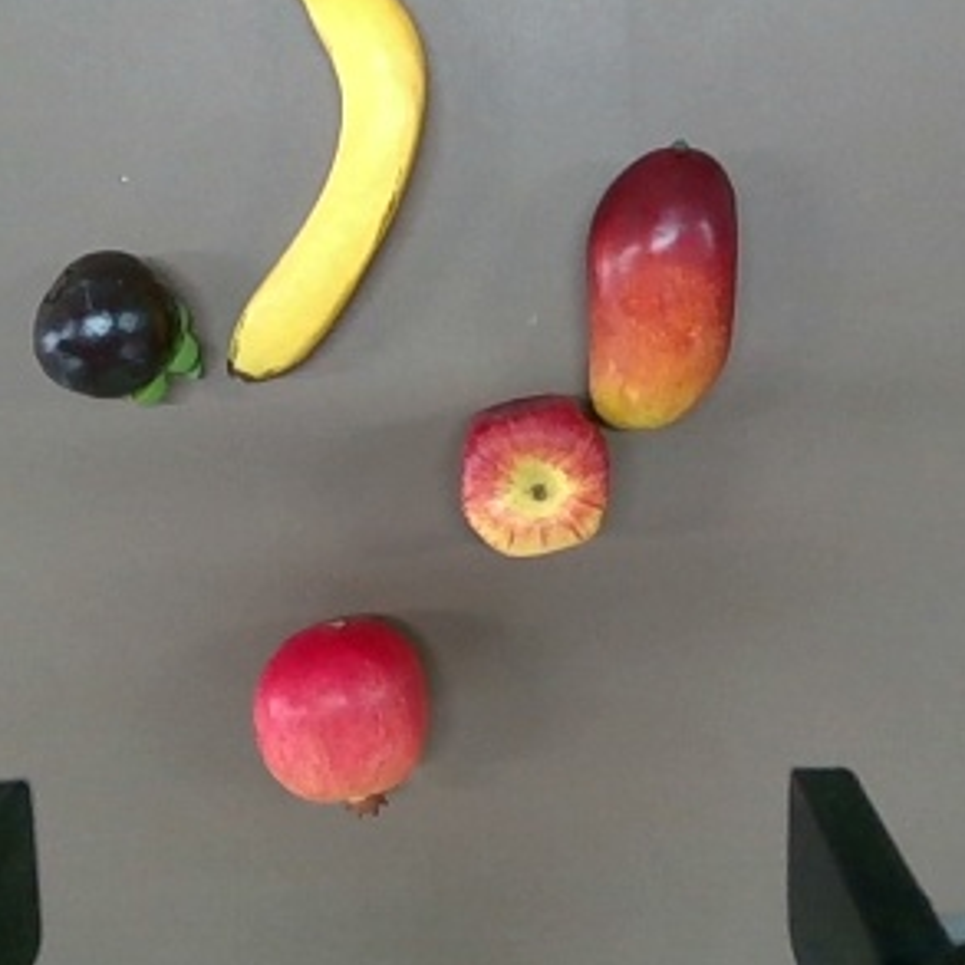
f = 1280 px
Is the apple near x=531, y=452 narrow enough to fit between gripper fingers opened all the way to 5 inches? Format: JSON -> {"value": true}
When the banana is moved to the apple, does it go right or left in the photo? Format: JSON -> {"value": "right"}
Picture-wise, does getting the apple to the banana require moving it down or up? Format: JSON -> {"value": "up"}
